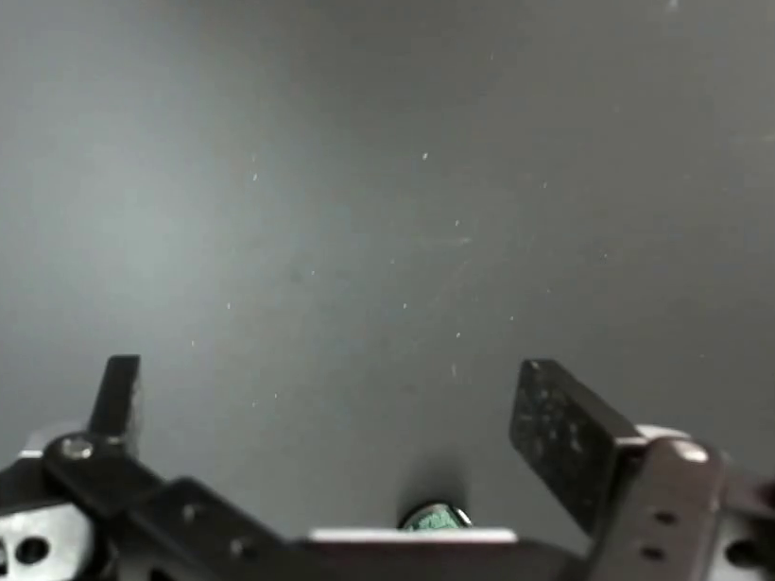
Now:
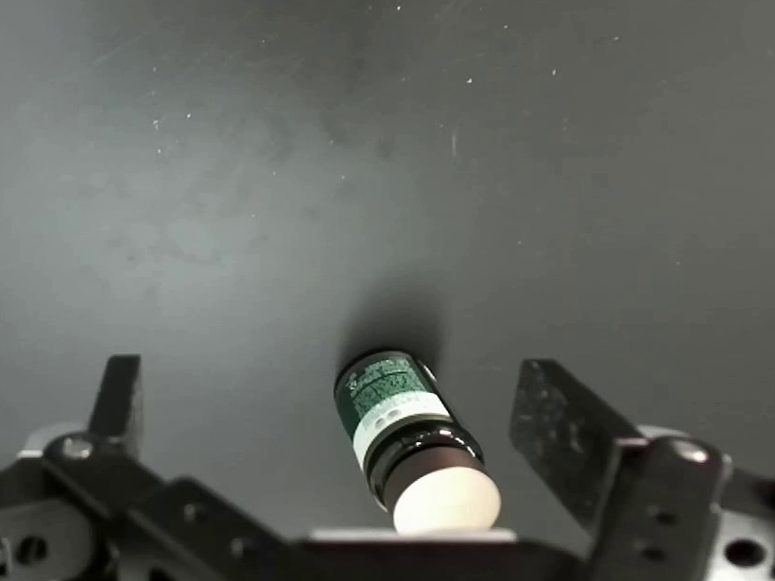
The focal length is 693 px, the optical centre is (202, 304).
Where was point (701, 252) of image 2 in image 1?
[633, 397]
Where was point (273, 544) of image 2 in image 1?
on the gripper
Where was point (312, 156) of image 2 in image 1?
[362, 401]
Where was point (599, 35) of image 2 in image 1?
[539, 291]
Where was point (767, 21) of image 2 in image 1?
[645, 259]
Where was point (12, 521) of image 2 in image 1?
on the gripper
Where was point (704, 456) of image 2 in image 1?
on the gripper
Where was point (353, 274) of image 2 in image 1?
[401, 464]
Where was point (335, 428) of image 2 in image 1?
hidden
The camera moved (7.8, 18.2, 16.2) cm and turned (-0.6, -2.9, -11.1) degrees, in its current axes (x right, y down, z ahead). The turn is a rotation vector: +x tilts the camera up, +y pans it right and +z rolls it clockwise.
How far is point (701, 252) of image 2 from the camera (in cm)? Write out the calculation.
Same point in image 1: (633, 397)
Lens distortion: small
With the camera's turn undone = (633, 397) rotated by (0.6, 2.9, 11.1) degrees = (656, 480)
Disparity in y = 480 − 252 = 228 px
Pixels from centre = 480 − 304 = 176 px
Depth = (focal length × move down − pixels from centre × move ahead) / disparity = (693 × 18.2 − 176 × 16.2) / 228 = (12612.6 − 2851.2) / 228 = 9761.4 / 228 = 42.8 cm
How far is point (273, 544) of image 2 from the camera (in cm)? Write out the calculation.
Same point in image 1: it moves with the camera, so can't triangulate
Depth ≈ 8.6 cm
